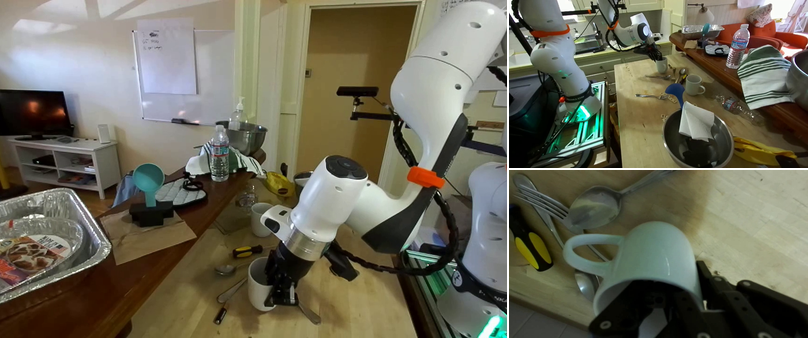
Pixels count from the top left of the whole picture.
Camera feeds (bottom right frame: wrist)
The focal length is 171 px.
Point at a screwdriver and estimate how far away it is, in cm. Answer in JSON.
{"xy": [532, 247], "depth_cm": 23.0}
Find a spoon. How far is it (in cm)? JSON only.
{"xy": [597, 208], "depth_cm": 17.6}
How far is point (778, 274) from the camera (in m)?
0.221
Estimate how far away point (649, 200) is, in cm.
18.8
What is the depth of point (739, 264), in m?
0.221
